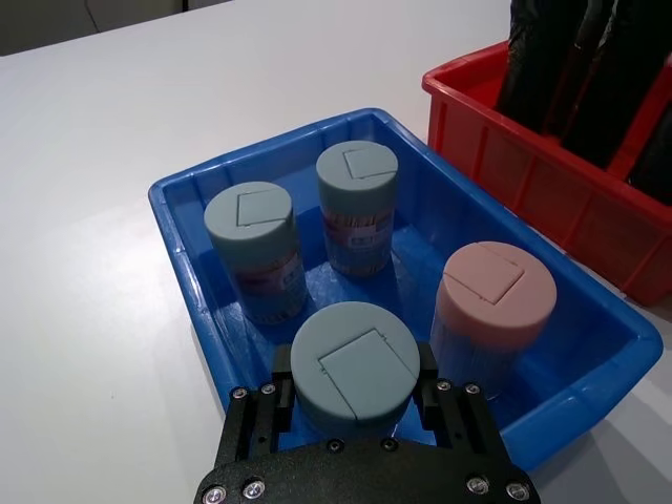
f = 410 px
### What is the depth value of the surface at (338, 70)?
521 millimeters.

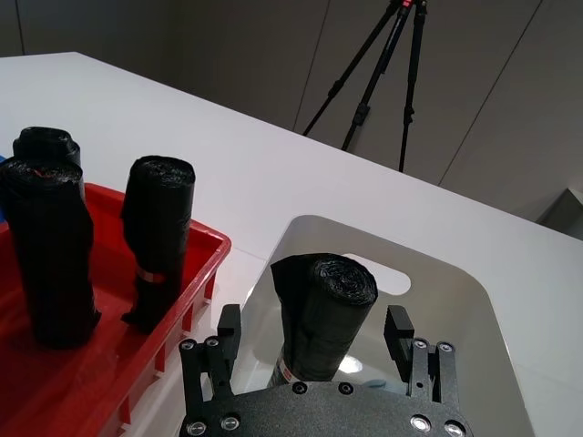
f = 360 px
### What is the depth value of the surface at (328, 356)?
234 millimeters.

